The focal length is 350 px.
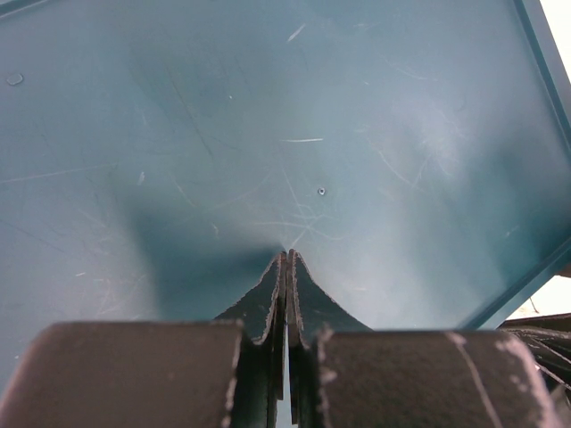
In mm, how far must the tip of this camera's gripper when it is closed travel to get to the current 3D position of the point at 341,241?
28

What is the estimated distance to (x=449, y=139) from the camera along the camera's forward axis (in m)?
0.177

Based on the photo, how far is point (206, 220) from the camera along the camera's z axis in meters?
0.140

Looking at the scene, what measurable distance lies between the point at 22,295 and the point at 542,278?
248 millimetres

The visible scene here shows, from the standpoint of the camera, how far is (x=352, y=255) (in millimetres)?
162

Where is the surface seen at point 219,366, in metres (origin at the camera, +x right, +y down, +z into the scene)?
(-0.007, 0.014, 0.032)

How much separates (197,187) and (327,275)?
68 millimetres

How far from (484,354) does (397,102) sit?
6.07 inches

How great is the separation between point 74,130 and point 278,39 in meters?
0.088

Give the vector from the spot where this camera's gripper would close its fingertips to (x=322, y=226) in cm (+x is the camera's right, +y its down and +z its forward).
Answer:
(1.6, -1.4, 0.7)

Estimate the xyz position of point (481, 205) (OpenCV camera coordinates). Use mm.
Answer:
(102, -5, 185)

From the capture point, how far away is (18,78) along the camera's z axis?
11.9cm

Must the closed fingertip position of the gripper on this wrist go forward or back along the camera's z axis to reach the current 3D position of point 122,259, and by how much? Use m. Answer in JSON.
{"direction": "back", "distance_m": 0.019}

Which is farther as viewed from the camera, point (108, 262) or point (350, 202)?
point (350, 202)

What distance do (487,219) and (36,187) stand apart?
20.6cm

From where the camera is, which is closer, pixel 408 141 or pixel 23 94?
pixel 23 94

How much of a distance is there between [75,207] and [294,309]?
92 millimetres

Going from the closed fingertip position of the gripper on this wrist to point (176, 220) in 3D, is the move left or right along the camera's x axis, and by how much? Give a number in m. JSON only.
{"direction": "left", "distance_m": 0.043}

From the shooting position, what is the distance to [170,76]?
0.134 m

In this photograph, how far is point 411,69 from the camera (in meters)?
0.169

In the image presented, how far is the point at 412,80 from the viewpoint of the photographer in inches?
6.66

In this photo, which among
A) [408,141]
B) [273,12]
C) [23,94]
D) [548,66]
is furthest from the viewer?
[548,66]

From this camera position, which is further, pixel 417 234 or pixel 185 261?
pixel 417 234

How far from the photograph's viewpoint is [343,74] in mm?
157

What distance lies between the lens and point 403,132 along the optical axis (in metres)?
0.168

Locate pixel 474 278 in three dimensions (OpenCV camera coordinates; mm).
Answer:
(98, 34, 185)

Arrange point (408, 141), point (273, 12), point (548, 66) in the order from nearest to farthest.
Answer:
point (273, 12), point (408, 141), point (548, 66)
